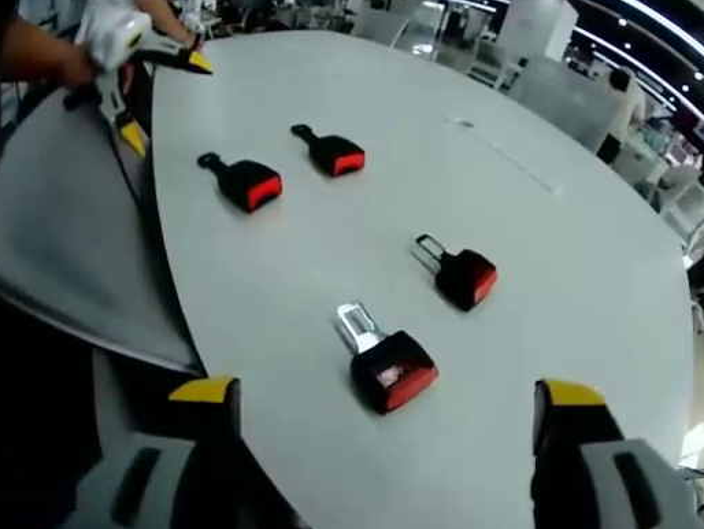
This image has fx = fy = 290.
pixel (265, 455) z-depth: 15.5 cm
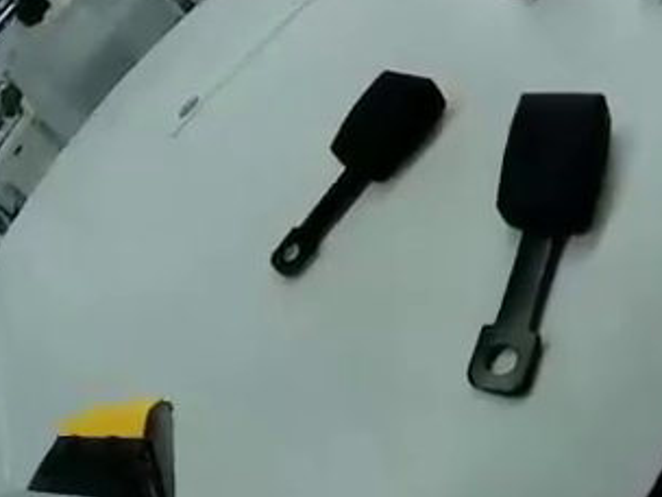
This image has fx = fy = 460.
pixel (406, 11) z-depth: 38.6 cm
